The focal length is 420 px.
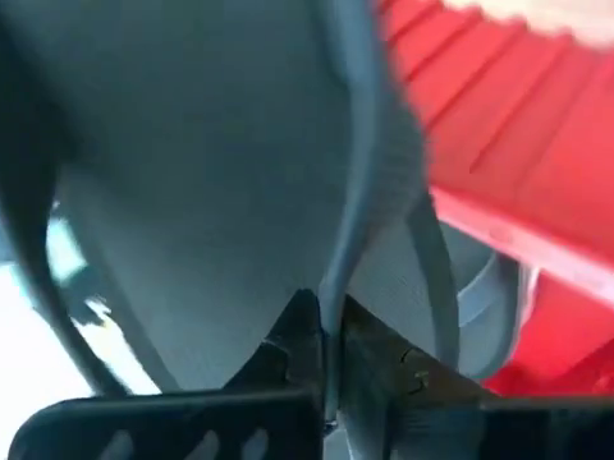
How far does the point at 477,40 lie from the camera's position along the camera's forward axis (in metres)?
0.278

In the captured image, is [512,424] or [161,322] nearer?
[512,424]

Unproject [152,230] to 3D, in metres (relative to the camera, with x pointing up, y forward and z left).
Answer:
(0.000, 0.141, 0.053)

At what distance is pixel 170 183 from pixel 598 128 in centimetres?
20.7

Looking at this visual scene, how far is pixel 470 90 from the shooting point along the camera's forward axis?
0.241m

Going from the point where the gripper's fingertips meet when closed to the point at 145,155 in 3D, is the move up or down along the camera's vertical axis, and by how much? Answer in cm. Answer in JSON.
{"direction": "up", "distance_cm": 4.5}

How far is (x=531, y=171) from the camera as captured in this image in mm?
191

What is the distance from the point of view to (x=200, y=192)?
0.448 ft

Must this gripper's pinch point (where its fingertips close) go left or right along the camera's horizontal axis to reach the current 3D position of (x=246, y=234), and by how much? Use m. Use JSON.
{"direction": "left", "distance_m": 0.026}

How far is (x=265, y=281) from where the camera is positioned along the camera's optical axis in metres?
0.141

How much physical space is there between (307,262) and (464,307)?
0.270 metres

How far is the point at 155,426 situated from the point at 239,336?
113 millimetres

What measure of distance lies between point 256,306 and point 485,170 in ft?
0.404

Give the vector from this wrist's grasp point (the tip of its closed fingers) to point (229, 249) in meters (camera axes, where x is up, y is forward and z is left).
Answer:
(0.013, 0.031, 0.032)

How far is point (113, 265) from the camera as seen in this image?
145 mm

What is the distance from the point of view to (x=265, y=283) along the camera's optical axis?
14.1 centimetres

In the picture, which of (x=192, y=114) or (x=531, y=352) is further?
(x=531, y=352)

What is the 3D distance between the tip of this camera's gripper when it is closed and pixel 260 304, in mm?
40

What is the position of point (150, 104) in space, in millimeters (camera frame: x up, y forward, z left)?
(40, 129, 50)

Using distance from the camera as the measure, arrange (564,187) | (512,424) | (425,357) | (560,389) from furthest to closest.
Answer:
(560,389), (564,187), (425,357), (512,424)

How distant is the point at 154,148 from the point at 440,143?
0.140m

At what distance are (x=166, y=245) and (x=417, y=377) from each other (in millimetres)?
103

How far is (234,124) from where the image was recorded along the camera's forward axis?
0.428ft

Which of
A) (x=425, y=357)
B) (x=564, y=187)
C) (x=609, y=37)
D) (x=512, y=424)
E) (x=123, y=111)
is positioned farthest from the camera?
(x=609, y=37)

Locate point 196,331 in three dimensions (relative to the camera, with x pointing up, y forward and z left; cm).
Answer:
(-3.7, 14.8, 4.0)

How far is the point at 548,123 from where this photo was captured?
0.216 m

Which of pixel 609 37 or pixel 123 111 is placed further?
pixel 609 37
